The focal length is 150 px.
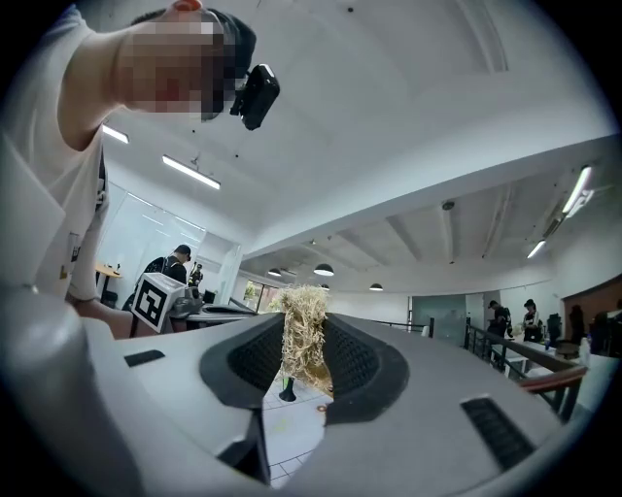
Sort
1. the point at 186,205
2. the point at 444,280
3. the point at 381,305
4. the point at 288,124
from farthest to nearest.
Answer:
the point at 381,305 > the point at 444,280 > the point at 186,205 > the point at 288,124

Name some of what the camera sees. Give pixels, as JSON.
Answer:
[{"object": "scrubber", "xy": [303, 340]}]

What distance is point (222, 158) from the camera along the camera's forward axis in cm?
267.7

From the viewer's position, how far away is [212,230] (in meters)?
3.14

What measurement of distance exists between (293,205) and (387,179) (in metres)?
1.70

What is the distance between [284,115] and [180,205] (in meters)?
3.01

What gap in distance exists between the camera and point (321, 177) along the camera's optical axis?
7.027ft

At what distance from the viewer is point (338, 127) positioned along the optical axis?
194.4cm

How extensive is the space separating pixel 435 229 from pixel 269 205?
4765 mm

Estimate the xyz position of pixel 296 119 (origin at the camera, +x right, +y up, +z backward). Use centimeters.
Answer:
(-20.0, 201.4, -194.0)

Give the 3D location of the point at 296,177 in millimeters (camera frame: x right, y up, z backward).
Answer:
(-260, 1410, -2895)

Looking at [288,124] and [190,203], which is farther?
[190,203]

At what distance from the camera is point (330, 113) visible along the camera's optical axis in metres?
1.76

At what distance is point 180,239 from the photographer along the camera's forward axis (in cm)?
271.1

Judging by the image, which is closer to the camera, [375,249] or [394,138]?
[394,138]

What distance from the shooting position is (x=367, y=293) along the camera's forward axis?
6.60m

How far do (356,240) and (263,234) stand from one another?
10.466 feet

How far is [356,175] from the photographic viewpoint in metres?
1.51
